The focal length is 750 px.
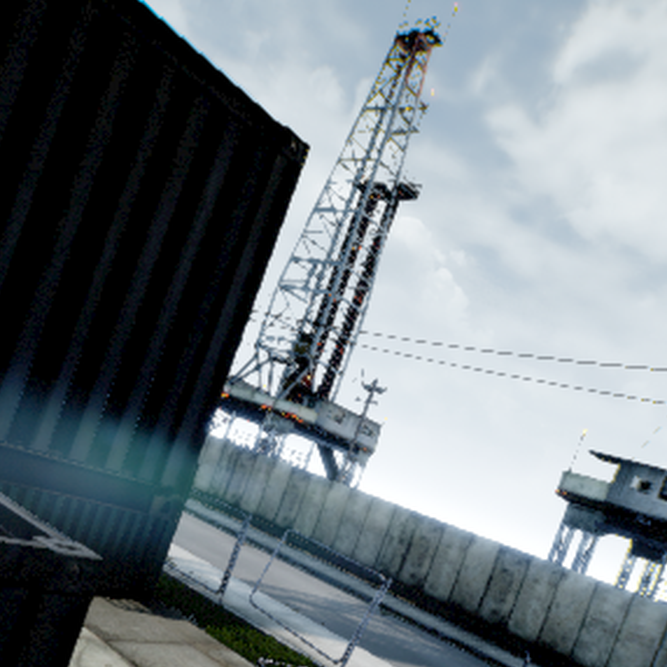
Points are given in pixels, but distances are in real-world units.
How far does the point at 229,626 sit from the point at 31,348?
11.6m

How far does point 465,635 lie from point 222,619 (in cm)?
1276

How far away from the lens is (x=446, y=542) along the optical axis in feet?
92.8

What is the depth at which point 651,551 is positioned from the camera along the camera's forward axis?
3711 cm

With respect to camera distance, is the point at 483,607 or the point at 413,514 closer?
the point at 483,607

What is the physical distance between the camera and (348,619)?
21205 mm

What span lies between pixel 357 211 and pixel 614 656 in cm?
3793

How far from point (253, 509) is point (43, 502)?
76.0ft

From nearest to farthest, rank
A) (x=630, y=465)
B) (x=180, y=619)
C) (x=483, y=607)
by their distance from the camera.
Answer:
(x=180, y=619)
(x=483, y=607)
(x=630, y=465)

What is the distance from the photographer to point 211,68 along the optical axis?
5.32 metres

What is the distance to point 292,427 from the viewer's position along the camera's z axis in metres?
48.8

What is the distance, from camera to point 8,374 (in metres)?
4.46

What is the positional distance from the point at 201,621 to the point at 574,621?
15.3m

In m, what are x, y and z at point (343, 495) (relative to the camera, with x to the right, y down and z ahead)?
(0.41, 7.19, 31.93)

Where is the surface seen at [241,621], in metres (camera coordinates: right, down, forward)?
(-2.07, 6.46, 15.71)

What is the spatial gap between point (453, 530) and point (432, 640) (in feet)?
20.0

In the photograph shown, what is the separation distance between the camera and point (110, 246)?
4906 millimetres

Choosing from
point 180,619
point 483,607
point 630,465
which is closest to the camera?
point 180,619

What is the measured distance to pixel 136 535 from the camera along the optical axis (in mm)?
13900

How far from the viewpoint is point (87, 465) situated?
4.93 metres

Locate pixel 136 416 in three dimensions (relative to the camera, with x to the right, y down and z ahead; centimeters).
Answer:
(-140, 60, 518)

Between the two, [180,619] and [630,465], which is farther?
[630,465]
